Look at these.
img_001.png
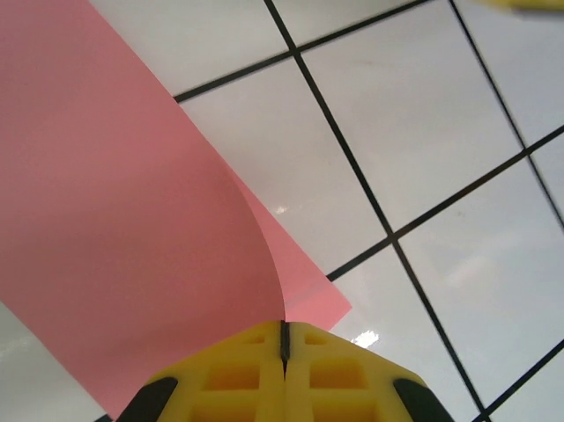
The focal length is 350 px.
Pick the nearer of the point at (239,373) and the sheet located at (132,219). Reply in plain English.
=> It looks like the point at (239,373) is nearer.
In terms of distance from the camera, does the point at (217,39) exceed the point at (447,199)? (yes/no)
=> no
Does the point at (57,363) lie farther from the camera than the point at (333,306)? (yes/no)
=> no
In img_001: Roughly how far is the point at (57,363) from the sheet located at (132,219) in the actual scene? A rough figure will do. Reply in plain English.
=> ~6 cm
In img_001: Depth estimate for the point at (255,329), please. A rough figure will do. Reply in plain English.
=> That's 9 cm.
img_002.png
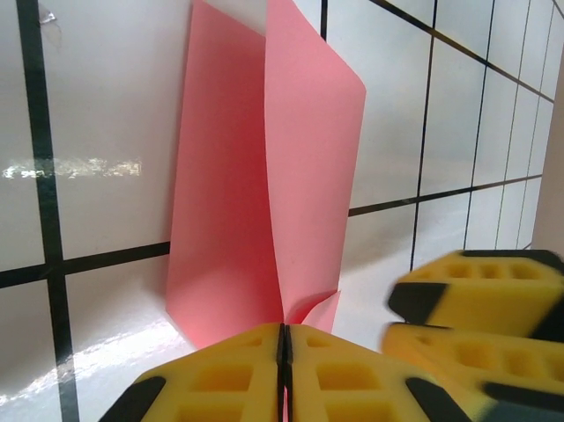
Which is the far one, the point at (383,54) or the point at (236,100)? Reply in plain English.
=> The point at (383,54) lies farther out.
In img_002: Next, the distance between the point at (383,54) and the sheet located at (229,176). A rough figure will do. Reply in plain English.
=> The distance is about 11 cm.
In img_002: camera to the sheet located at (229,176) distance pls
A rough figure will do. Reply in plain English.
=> Its depth is about 12 cm.
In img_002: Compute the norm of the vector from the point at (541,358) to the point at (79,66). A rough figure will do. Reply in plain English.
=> 15 cm or so.
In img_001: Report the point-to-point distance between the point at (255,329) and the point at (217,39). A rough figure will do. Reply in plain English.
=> 13 cm or so.
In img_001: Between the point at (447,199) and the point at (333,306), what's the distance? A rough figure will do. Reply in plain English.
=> It comes to 8 cm.
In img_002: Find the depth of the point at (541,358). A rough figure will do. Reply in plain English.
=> Its depth is about 11 cm.
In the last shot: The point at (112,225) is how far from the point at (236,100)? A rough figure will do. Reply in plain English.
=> My estimate is 6 cm.
